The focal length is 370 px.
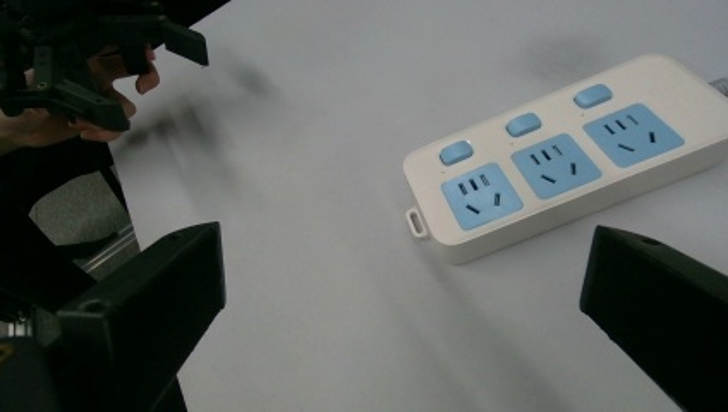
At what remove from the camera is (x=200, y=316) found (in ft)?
0.267

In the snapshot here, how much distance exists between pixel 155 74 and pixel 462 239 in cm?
31.8

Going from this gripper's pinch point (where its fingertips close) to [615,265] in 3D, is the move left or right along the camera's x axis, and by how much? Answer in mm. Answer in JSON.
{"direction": "right", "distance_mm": 48}

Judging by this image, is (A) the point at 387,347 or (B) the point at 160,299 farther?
(A) the point at 387,347

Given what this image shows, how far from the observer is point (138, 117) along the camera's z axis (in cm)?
41.7

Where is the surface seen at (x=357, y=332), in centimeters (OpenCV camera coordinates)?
(-0.3, 7.2, 21.5)

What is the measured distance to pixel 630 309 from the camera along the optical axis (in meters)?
0.079

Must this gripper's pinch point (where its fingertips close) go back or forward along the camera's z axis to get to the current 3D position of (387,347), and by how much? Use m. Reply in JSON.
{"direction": "forward", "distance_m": 0.093}

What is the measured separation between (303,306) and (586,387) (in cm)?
15.5

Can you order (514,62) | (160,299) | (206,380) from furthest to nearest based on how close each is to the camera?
(514,62) → (206,380) → (160,299)

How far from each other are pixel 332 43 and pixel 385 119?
131 mm

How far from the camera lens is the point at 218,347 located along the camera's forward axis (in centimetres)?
23.8

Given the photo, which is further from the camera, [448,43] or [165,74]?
[165,74]

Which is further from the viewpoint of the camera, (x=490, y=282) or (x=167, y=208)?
(x=167, y=208)

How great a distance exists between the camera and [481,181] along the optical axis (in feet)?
0.672

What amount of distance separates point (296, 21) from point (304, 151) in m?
0.200

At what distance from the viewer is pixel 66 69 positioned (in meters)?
0.267

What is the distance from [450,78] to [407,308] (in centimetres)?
18.6

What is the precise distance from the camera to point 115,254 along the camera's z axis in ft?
4.432

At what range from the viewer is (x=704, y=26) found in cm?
24.6

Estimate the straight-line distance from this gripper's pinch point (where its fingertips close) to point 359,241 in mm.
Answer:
134

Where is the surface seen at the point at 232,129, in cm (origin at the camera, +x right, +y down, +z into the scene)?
(-12.2, -7.3, 35.1)

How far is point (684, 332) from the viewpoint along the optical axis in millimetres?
67

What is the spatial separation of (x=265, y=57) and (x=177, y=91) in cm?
11.1

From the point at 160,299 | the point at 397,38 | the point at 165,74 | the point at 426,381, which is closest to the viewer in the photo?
the point at 160,299

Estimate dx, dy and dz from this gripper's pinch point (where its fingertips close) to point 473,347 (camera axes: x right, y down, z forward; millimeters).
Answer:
(48, 64, 79)

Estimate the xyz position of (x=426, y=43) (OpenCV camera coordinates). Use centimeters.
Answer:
(5.6, -14.4, 32.6)
